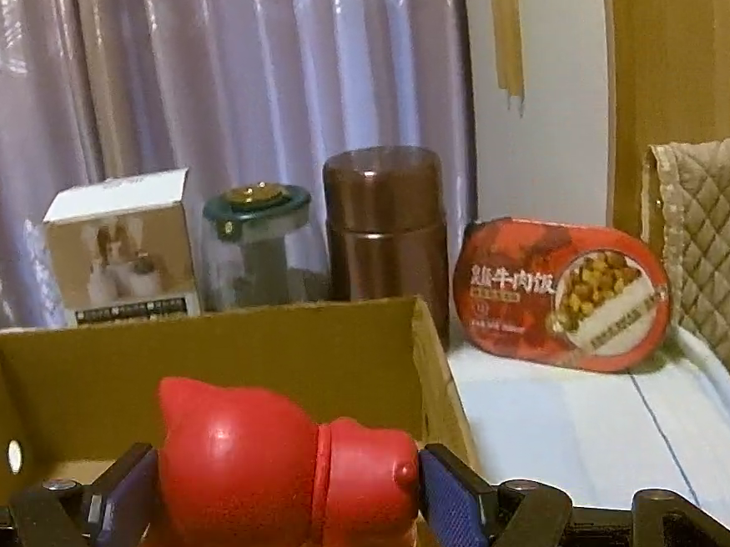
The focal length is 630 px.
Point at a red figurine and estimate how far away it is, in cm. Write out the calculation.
Position in the image: (255, 484)
Endpoints: (158, 477), (417, 513)
Apparent size = sqrt((417 - 158)**2 + (513 - 477)**2) = 261 px
True size ~ 5.4 cm
Depth = focal length * true size / apparent size = 630 * 5.4 / 261 = 13.0 cm
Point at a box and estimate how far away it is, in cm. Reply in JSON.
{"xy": [116, 238], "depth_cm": 54.0}
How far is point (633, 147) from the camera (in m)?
0.566
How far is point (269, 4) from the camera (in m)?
1.280
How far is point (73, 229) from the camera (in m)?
0.534
